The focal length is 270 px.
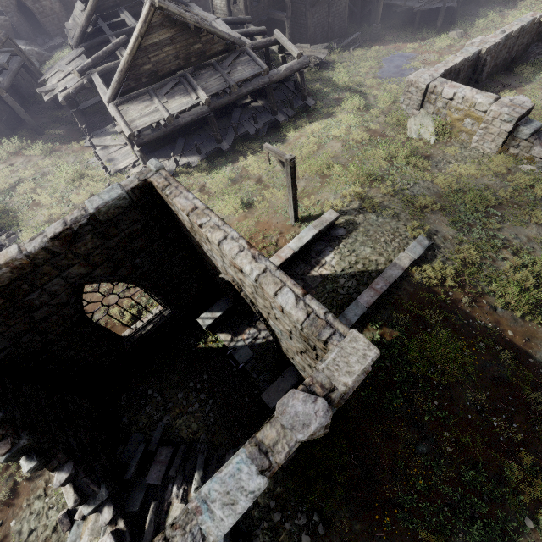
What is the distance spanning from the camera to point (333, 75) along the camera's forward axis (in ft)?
69.8

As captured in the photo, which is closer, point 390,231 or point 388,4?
point 390,231

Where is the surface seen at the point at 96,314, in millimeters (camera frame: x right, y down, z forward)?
(-6998, 1745, 10844)

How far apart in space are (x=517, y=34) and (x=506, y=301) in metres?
19.4

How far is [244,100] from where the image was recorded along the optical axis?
18.6 m

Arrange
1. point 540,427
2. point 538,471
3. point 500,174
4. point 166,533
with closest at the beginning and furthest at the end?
point 166,533
point 538,471
point 540,427
point 500,174

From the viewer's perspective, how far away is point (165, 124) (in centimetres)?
1462

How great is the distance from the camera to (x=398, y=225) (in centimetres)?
1052

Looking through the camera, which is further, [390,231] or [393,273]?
[390,231]

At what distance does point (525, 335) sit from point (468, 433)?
3.58 metres

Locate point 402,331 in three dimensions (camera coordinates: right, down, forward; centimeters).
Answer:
(391, 180, 805)

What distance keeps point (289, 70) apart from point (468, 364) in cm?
1767

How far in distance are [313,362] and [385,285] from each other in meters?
4.89

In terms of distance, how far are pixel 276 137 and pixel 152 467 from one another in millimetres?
17445

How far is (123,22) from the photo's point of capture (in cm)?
2080

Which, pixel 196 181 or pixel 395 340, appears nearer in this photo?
pixel 395 340

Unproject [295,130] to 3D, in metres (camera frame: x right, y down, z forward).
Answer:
(1.56, -8.77, 16.95)

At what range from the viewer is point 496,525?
212 inches

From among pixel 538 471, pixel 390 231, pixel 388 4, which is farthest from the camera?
pixel 388 4

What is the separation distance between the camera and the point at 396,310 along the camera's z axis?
27.7 feet

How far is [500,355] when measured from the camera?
7324 mm

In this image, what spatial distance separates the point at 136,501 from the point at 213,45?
20357 millimetres

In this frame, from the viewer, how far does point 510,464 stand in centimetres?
586
